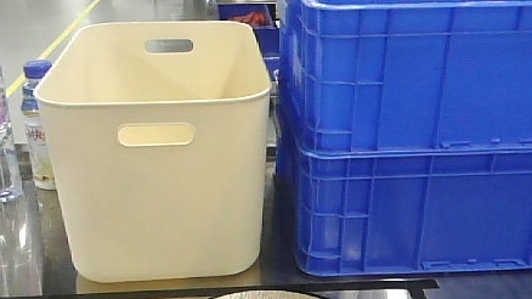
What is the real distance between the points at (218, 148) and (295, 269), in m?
0.196
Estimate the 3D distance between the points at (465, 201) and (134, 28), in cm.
55.0
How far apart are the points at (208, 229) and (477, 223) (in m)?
0.319
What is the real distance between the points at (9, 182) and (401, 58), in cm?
59.7
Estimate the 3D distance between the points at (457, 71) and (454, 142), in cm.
8.0
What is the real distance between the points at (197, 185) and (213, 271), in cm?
11.7
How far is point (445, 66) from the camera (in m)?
0.621
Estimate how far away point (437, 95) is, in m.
0.632
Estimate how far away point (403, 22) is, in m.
0.601
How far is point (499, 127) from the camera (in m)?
0.659
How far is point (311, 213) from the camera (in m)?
0.696
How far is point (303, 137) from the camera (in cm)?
67.8
